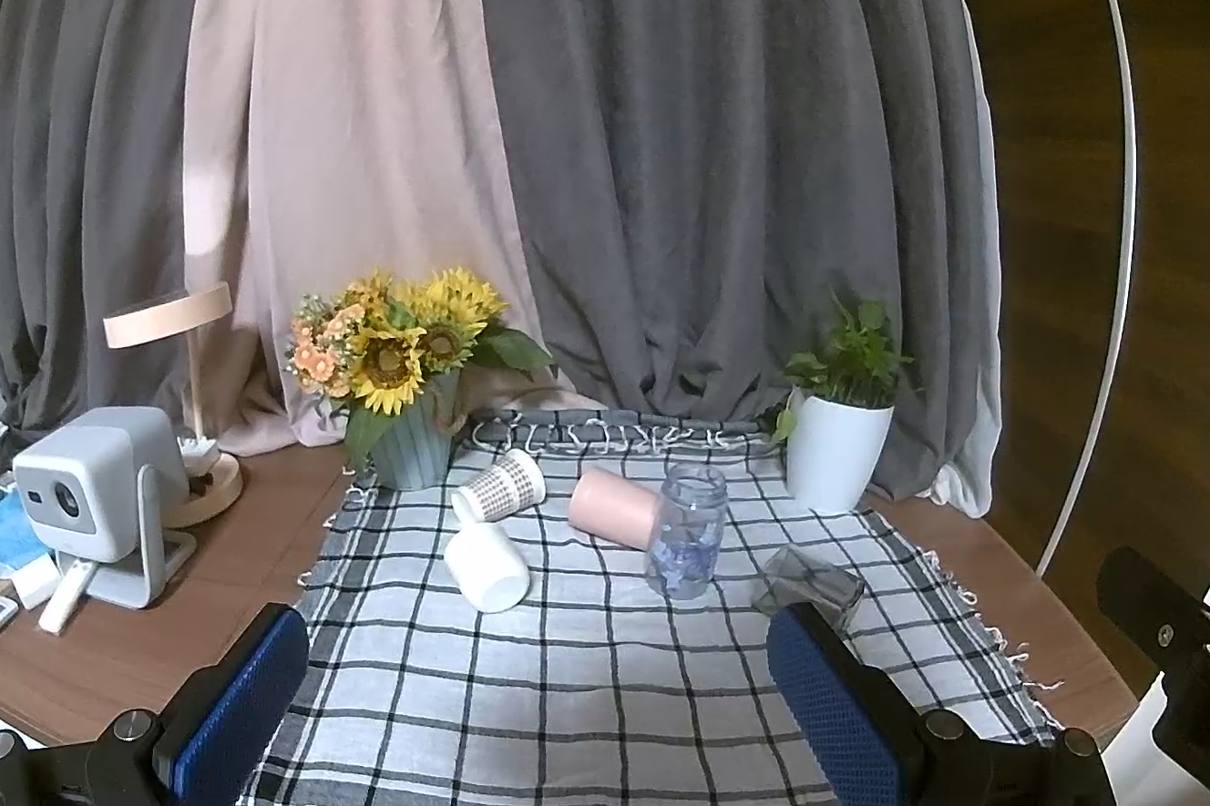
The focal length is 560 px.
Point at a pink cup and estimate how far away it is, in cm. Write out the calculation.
Position in the image: (617, 510)
Edge pixels: (603, 537), (626, 481)
Apparent size = √((626 − 603)² + (537 − 481)²) = 61 px
Physical size ≈ 6.6 cm
Distance from the camera = focal length × physical size ÷ apparent size = 560 × 6.6 ÷ 61 = 60.6 cm
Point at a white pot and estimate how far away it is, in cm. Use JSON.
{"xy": [835, 448], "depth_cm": 61.7}
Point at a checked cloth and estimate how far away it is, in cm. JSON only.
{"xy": [597, 748], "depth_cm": 36.9}
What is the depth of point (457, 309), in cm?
65.0
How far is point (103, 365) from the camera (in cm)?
70.5
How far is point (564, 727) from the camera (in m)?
0.390
